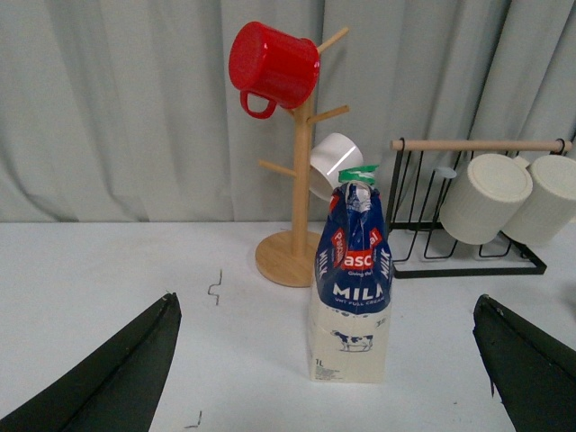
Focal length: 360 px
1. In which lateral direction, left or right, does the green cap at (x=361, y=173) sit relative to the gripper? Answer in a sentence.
To bring the tool in line with the green cap at (x=361, y=173), nudge it right.
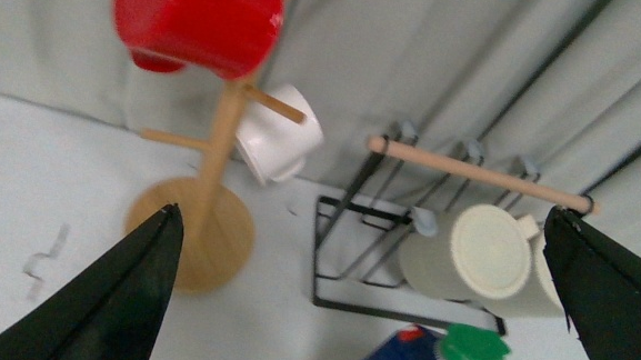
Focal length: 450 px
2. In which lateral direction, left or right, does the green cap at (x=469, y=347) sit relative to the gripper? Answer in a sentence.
To bring the tool in line with the green cap at (x=469, y=347), nudge it right.
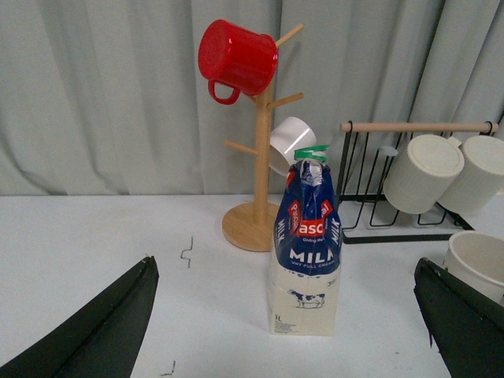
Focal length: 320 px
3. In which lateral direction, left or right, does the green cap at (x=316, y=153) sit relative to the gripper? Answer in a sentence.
To bring the tool in line with the green cap at (x=316, y=153), nudge it right.
